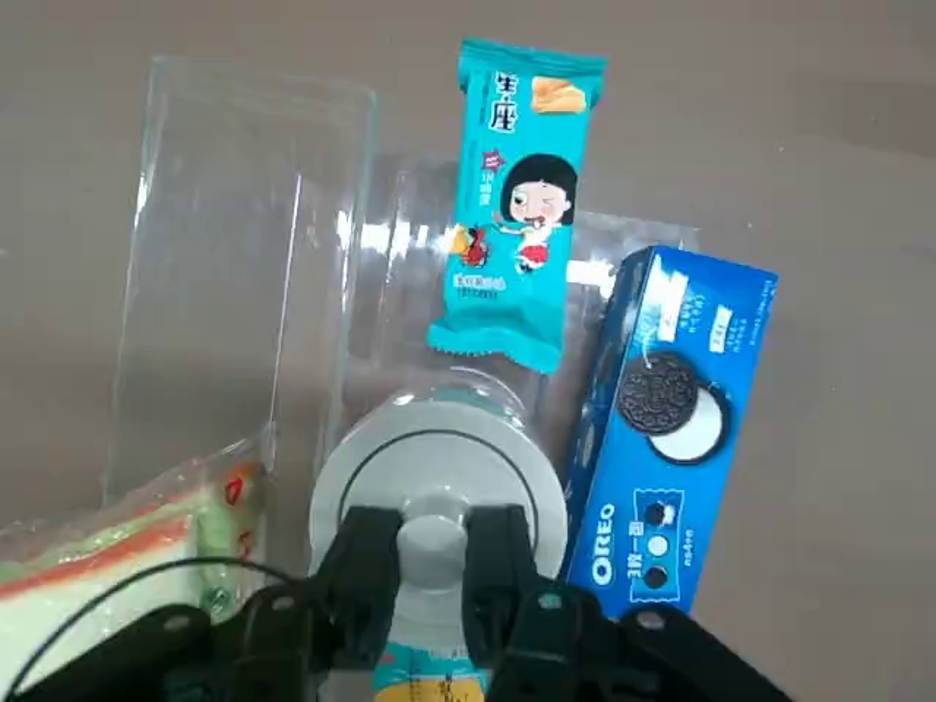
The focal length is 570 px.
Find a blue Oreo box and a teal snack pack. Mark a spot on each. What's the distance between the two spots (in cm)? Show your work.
Blue Oreo box: at (683, 329), depth ≈ 25.9 cm
Teal snack pack: at (531, 98), depth ≈ 21.3 cm
Offset in the image plane ≈ 11.3 cm
Depth offset = 25.9 − 21.3 = 4.6 cm
Total distance = √(offset in the image plane² + depth offset²) = √(11.3² + 4.6²) = 12.2 cm
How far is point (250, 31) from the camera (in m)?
0.328
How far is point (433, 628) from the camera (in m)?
0.165
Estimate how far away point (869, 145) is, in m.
0.341
